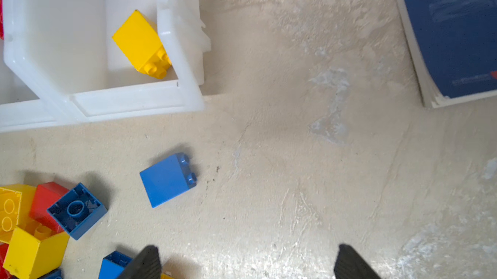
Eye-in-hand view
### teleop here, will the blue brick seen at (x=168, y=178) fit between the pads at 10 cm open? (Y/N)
Y

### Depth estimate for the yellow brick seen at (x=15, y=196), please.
24.9 cm

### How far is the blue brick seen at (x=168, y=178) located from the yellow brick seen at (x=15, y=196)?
16.7 cm

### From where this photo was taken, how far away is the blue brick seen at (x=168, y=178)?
21.6 cm

